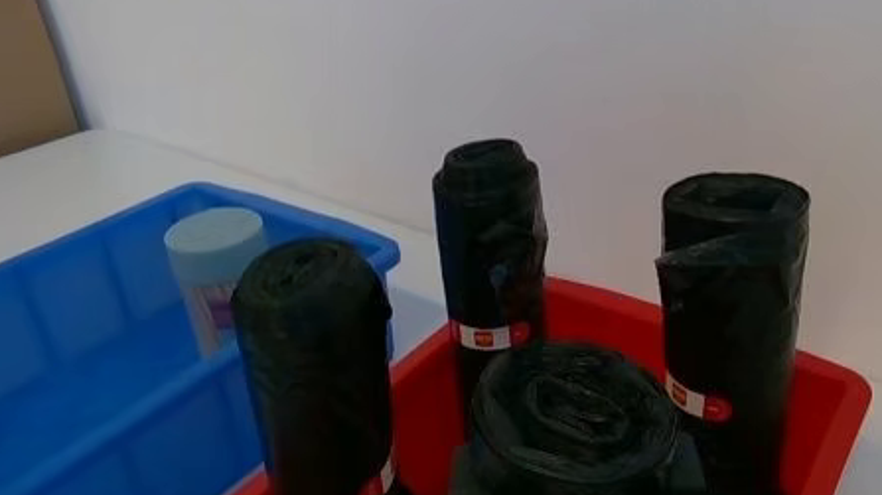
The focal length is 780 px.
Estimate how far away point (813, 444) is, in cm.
31.1
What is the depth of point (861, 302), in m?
0.412
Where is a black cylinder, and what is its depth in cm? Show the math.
Location: (310, 298)
Edges: (267, 466), (390, 438)
Span in the image = √((390 - 267)² + (466 - 438)²) = 126 px
Physical span ≈ 3.6 cm
Depth = focal length × physical span / span in the image = 780 × 3.6 / 126 = 22.3 cm
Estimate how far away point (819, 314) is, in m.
0.429
